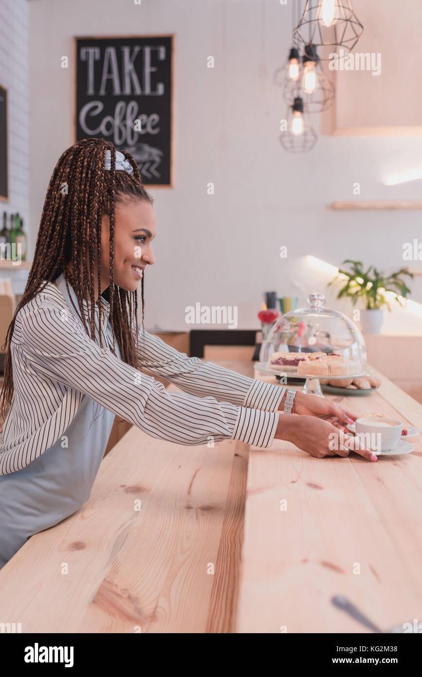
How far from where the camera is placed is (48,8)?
3.93 meters

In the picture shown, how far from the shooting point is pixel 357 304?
12.9 ft

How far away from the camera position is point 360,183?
3871 millimetres

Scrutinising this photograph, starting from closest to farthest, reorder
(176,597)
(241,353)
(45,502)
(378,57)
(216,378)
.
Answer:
(176,597) < (45,502) < (216,378) < (378,57) < (241,353)

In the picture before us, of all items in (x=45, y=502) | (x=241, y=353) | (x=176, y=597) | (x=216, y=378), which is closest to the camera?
(x=176, y=597)

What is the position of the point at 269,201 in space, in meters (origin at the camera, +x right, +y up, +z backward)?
(0.39, 0.92, -3.92)

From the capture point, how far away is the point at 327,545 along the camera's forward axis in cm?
74

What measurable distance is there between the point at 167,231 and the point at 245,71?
1.16 m

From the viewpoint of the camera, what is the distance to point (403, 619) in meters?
0.58

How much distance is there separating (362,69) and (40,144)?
8.10 ft

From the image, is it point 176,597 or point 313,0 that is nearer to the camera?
point 176,597

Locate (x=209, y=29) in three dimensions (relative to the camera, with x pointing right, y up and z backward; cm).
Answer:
(-1, 204, -384)

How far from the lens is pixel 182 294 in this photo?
13.1 ft

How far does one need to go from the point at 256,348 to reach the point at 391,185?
1622 millimetres

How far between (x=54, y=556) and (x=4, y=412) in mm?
477

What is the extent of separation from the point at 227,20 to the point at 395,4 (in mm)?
1803

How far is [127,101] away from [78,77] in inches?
14.9

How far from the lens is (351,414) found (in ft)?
4.19

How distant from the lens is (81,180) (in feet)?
3.84

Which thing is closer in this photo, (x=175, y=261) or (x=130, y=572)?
(x=130, y=572)

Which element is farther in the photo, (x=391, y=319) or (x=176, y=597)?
(x=391, y=319)

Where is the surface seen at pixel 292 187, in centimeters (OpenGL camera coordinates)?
(54, 101, -390)

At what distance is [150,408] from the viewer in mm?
1096
